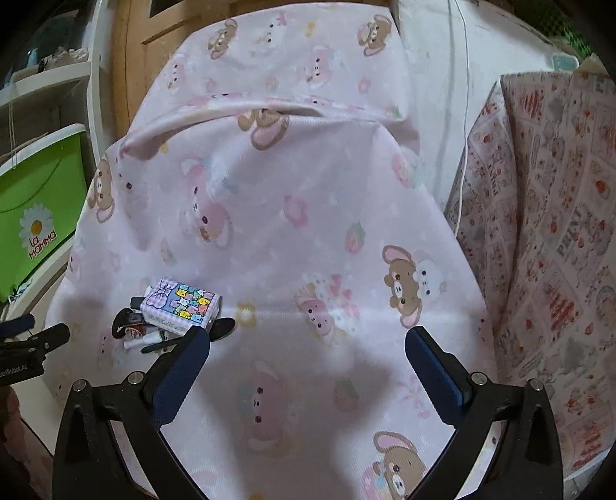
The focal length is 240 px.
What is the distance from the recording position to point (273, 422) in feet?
0.508

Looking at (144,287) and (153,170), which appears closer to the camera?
(153,170)

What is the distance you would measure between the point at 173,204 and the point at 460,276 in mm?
298

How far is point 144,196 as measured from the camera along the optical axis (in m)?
0.202

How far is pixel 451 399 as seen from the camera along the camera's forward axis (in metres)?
0.059

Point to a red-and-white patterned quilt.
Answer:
[547,231]

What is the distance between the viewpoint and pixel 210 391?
174 millimetres

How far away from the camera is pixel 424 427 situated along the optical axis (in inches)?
5.53

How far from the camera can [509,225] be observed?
223 millimetres

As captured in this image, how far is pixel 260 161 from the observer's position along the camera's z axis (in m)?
0.161

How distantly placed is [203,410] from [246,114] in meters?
0.242

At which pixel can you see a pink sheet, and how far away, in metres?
(308, 215), 0.191 metres

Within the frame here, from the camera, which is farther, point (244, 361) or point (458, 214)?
point (458, 214)

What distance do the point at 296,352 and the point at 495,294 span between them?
267mm

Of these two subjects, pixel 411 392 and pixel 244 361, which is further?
pixel 244 361

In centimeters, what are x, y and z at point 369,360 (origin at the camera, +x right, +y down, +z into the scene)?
(5.8, 9.5, 20.2)

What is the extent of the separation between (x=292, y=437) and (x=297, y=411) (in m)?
0.024

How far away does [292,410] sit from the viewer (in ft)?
0.540

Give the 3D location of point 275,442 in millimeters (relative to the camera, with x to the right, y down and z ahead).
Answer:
(-25, 141, 141)
